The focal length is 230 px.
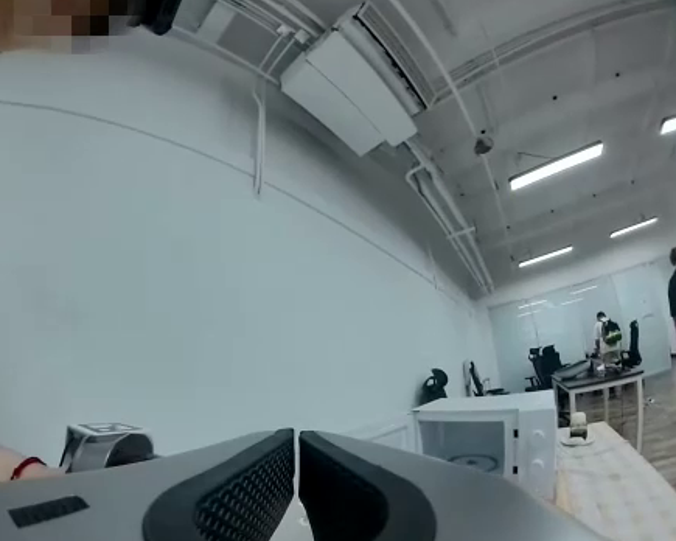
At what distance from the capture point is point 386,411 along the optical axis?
133.1 cm

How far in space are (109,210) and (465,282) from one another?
5.714m

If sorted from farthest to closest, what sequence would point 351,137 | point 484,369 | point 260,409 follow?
point 484,369 > point 351,137 > point 260,409

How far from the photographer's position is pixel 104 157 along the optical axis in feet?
1.974

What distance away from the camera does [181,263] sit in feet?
2.348

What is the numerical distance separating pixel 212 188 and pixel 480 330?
19.485ft

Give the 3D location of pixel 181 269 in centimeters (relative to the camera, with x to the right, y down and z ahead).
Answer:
(-53.7, -1.9, 70.8)

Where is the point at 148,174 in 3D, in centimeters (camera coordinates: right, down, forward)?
(-70.8, -40.6, 72.5)

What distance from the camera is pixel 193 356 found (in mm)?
628

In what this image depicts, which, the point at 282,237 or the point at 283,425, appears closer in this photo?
the point at 283,425

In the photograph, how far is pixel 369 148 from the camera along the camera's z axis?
1.918 metres

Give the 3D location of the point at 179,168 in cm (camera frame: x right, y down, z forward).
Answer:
(-64.6, -46.1, 84.5)

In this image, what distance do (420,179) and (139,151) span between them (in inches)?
90.70

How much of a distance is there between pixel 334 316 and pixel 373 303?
0.464 meters

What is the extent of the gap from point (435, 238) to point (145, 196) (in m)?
3.995

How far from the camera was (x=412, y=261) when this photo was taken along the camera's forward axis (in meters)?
2.623

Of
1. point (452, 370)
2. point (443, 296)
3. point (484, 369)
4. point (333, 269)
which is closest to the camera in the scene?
point (333, 269)

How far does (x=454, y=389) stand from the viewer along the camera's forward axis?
2.584 m

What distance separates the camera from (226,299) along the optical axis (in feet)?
2.628

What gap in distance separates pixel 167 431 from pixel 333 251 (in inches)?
49.04

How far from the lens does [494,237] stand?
4856mm

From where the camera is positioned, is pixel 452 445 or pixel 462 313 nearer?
pixel 452 445
